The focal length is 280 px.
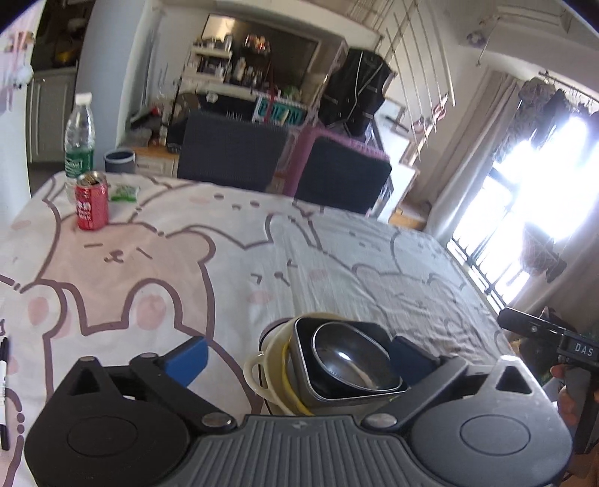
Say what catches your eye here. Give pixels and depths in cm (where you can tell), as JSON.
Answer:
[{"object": "cream bowl", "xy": [270, 356], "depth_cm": 30.4}, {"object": "steel bowl", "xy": [348, 358], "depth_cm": 32.6}, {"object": "red can", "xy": [92, 200], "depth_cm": 36.9}, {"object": "dark square dish", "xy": [307, 360], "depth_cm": 27.9}, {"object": "water bottle", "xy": [79, 139]}, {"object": "worktop", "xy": [232, 259], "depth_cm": 49.1}]

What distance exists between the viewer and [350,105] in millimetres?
1806

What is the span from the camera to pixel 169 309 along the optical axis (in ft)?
1.193

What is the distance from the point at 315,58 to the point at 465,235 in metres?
2.468

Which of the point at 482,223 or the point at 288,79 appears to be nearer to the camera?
the point at 288,79

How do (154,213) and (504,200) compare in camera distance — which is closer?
(154,213)

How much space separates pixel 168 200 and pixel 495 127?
3.194 m

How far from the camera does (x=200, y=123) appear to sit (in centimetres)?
83.8

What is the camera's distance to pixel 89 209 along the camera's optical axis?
375mm

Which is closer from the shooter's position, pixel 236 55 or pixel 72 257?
pixel 72 257

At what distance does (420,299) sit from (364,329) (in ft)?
1.126

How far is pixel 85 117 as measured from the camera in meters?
0.335

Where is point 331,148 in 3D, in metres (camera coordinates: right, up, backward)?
(0.142, 0.533, -1.102)

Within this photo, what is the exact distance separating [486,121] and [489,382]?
341.3cm

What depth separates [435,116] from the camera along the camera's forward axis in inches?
78.98

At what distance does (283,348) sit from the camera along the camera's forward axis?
31.5 cm

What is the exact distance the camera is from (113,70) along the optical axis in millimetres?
1249

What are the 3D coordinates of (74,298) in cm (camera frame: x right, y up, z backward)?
(-31.9, -3.5, -30.4)
